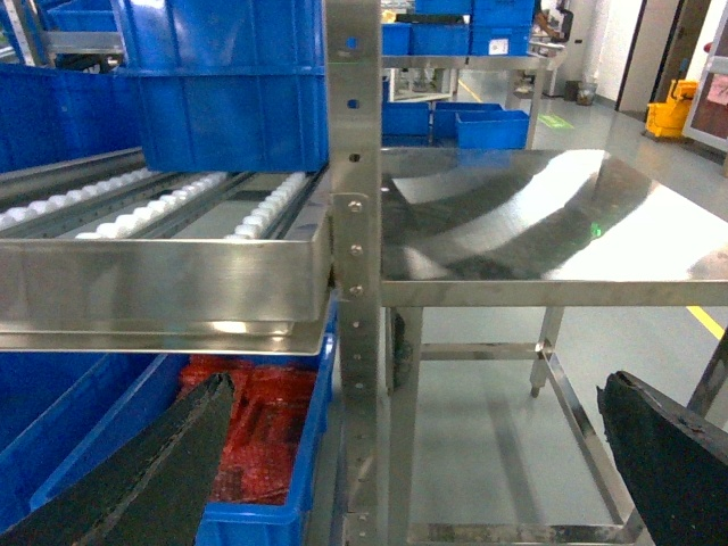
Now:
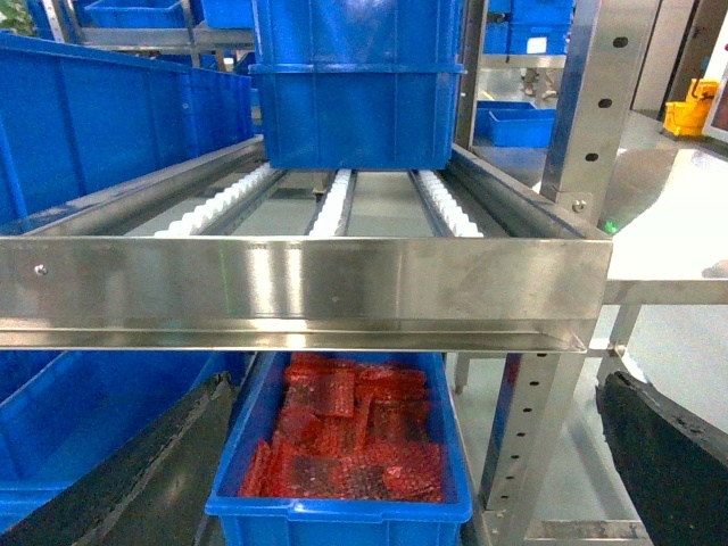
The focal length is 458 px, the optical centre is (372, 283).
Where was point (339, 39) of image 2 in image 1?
[199, 42]
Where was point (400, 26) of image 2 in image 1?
[258, 29]
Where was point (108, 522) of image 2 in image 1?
on the gripper
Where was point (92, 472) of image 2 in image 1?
on the gripper
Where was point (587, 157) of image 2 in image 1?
[351, 157]
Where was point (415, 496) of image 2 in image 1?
[269, 498]
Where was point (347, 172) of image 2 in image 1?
[221, 175]
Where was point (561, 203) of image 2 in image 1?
[334, 204]
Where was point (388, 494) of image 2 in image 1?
[241, 495]
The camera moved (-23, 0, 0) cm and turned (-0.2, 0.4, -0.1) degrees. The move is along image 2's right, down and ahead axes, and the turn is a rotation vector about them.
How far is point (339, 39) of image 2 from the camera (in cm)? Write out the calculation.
In image 1: (199, 42)
Lens distortion: small
Corrected for the turn = (199, 42) rotated by (0.2, -0.4, 0.1) degrees = (195, 39)
Parallax in x = 195 - 339 = -144 px
Pixels from centre = 195 - 372 = -177 px
Depth = (focal length * move right - pixels from centre * move ahead) / parallax = (458 * (-23) - (-177) * 0) / (-144) = (-10534 - 0) / (-144) = -10534 / (-144) = 73.2 cm
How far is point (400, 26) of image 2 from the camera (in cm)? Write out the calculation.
In image 1: (258, 29)
Lens distortion: small
Corrected for the turn = (258, 29) rotated by (0.2, -0.4, 0.1) degrees = (255, 26)
Parallax in x = 255 - 400 = -145 px
Pixels from centre = 255 - 372 = -117 px
Depth = (focal length * move right - pixels from centre * move ahead) / parallax = (458 * (-23) - (-117) * 0) / (-145) = (-10534 - 0) / (-145) = -10534 / (-145) = 72.6 cm
